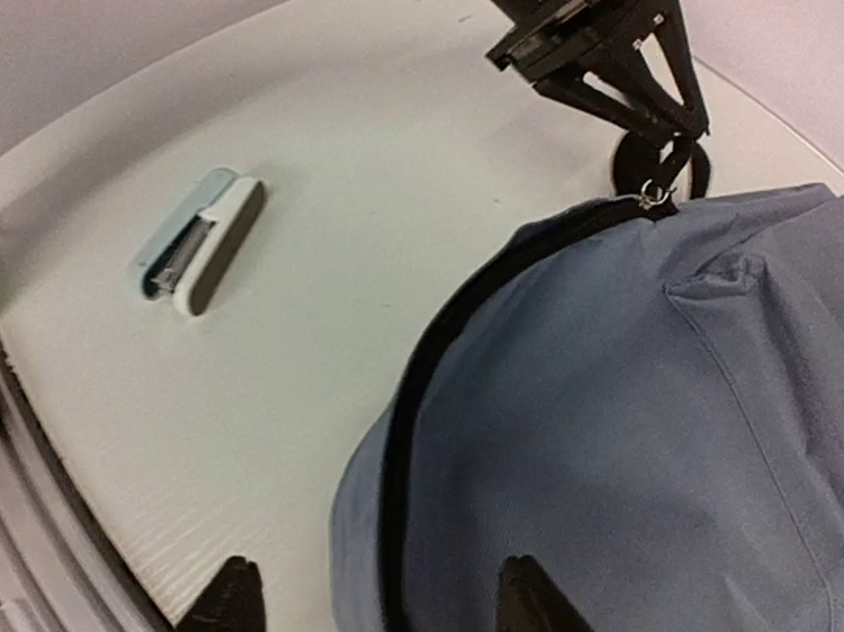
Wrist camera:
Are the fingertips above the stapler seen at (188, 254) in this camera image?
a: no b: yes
a

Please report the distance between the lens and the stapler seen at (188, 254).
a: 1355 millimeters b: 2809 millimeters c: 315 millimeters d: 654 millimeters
c

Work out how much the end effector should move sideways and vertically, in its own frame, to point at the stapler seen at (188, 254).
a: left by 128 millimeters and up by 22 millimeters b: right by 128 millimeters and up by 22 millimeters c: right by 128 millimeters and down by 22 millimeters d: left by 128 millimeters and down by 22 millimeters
d

